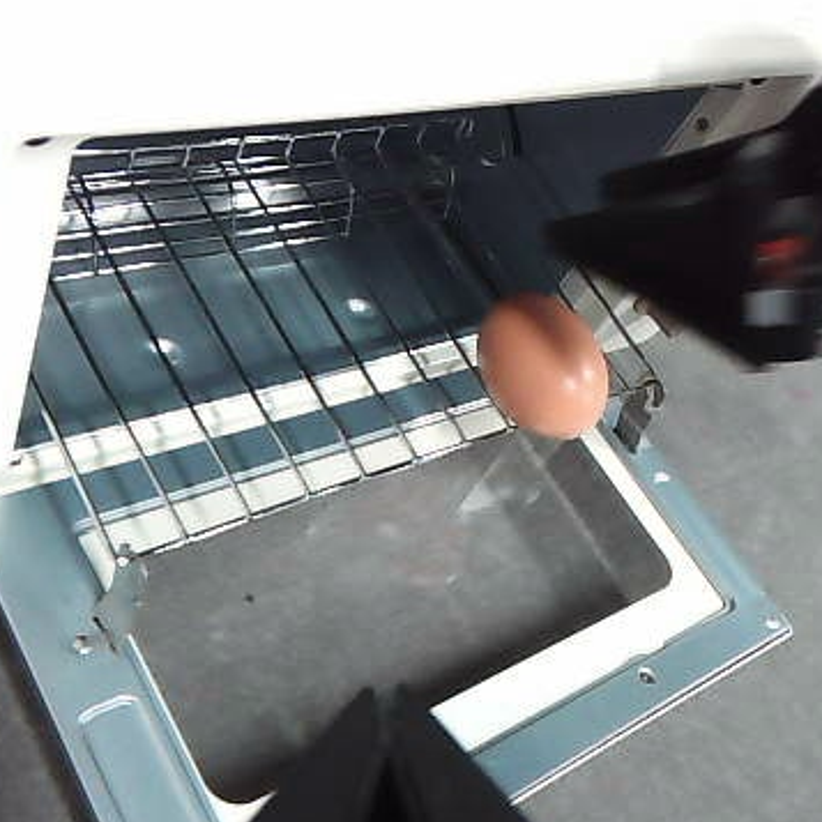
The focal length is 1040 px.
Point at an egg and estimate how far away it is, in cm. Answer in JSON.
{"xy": [544, 362], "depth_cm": 38.5}
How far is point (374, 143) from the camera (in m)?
0.549
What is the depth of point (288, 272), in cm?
48.8
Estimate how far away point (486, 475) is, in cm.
48.8
